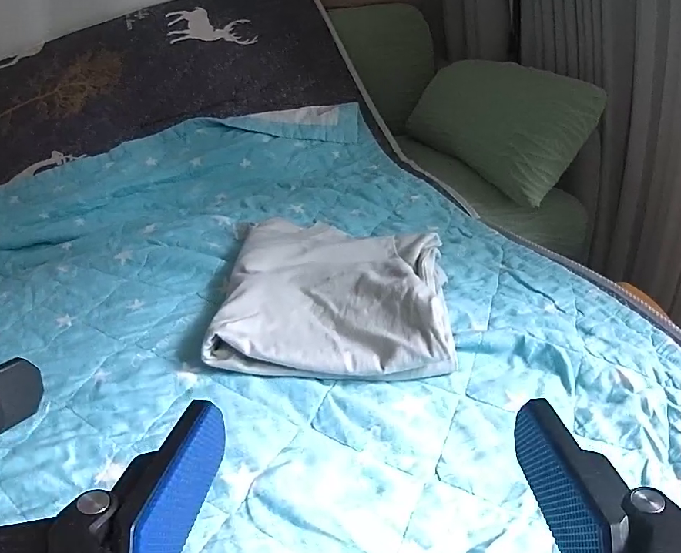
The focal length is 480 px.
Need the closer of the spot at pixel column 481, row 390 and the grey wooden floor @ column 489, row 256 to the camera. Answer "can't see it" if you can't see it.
can't see it
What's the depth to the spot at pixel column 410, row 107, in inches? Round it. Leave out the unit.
51
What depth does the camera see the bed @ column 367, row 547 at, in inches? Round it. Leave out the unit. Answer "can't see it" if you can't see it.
9
